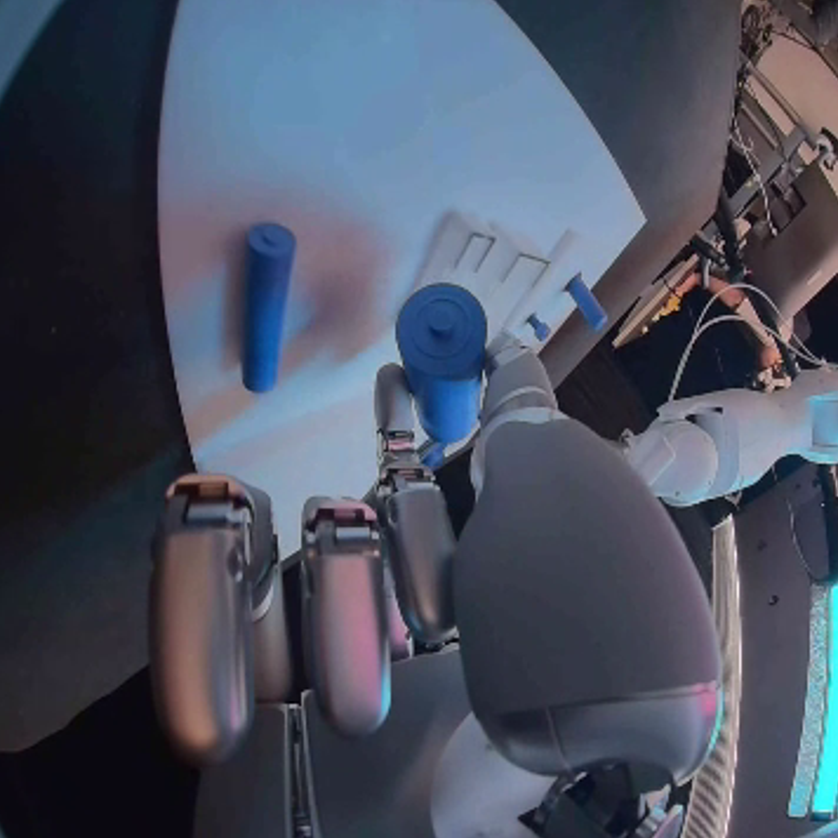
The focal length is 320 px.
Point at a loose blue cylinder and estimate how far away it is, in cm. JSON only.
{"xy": [264, 302], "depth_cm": 7.8}
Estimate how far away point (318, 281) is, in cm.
10.5
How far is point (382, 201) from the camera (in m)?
0.10
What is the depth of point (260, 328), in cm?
8.3
